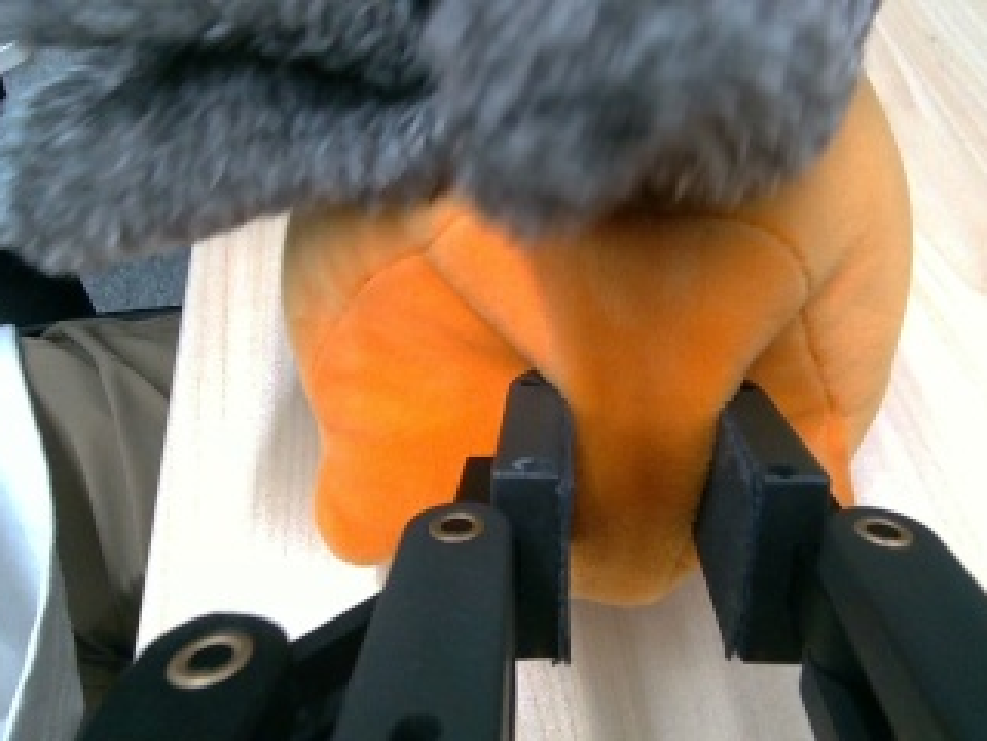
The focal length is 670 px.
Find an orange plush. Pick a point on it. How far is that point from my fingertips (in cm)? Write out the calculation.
Where the fingertips would meet: pixel (617, 409), depth ~ 11.2 cm
Orange plush: pixel (670, 304), depth ~ 9.4 cm
Forward = object depth - fingertip depth = 9.4 - 11.2 = -1.8 cm
Right of the fingertips ~ 0.6 cm
Down from the fingertips ~ -1.6 cm
Distance = sqrt(forward**2 + right**2 + down**2) = sqrt((-1.8)**2 + 0.6**2 + (-1.6)**2) = 2.5 cm
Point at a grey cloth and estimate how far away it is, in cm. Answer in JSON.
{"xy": [239, 109], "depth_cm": 9.1}
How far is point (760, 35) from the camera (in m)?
0.070
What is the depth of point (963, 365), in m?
0.190
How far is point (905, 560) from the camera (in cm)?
6.4
